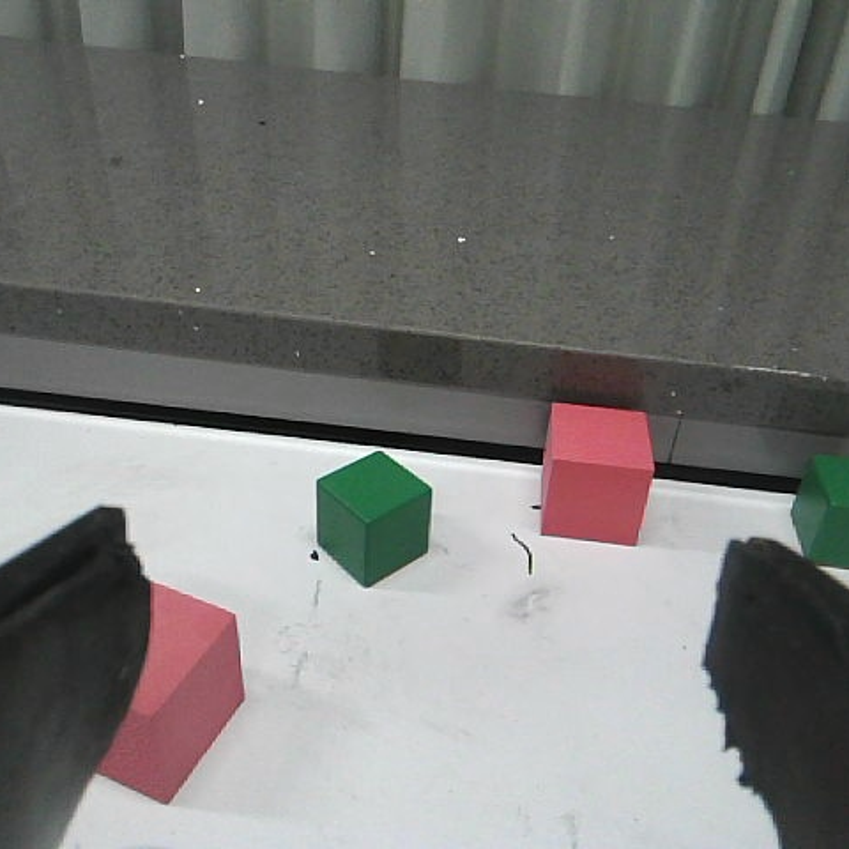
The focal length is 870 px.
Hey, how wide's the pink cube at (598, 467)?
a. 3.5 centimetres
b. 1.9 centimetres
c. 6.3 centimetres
c.

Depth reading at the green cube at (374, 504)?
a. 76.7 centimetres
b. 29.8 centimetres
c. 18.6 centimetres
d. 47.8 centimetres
d.

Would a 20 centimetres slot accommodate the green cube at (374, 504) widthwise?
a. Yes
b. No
a.

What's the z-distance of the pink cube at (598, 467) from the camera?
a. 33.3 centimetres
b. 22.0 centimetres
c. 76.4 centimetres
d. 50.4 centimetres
d.

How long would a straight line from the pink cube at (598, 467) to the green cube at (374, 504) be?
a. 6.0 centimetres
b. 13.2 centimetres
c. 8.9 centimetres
b.

